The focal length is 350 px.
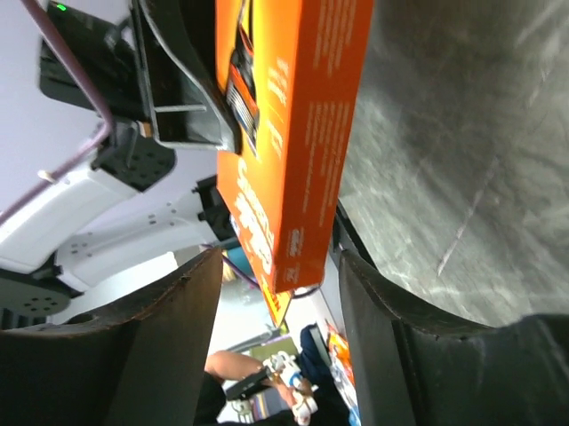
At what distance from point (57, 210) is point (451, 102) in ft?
1.24

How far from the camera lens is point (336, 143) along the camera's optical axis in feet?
0.39

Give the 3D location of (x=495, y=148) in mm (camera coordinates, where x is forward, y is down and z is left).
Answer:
(131, -24, -77)

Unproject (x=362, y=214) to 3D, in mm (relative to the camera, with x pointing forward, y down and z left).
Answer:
(322, 3, -65)

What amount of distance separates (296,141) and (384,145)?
0.12m

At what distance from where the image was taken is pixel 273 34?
114mm

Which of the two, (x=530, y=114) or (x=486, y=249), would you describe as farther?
(x=486, y=249)

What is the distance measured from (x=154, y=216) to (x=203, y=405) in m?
0.73

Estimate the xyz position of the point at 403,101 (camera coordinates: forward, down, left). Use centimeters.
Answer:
(18.4, -5.8, -5.9)

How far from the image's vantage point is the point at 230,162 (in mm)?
201

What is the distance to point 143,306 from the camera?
8.4cm

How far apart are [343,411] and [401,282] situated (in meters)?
0.71

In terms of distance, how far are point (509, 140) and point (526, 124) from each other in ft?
0.03

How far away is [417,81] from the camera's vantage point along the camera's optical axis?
0.541 ft

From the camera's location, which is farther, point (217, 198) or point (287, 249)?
point (217, 198)

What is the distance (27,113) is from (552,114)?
2.348ft

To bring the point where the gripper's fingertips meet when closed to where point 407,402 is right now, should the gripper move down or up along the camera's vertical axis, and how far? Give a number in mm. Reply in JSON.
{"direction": "down", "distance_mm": 18}

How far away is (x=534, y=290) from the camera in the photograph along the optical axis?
13.6cm

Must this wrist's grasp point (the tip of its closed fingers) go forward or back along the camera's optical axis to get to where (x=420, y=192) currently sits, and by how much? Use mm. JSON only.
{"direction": "forward", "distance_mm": 51}

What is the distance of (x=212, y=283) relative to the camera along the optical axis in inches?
5.27

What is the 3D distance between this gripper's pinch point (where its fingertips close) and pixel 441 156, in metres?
0.09

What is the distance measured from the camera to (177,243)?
0.46 metres

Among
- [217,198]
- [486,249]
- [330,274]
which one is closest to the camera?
[486,249]

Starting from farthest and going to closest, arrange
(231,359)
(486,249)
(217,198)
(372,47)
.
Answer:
(231,359) > (217,198) > (372,47) > (486,249)

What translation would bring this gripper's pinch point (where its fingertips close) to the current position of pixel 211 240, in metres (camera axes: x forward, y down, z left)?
(0.319, 0.021, 0.102)

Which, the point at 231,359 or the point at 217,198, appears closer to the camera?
the point at 217,198

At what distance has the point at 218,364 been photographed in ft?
3.56
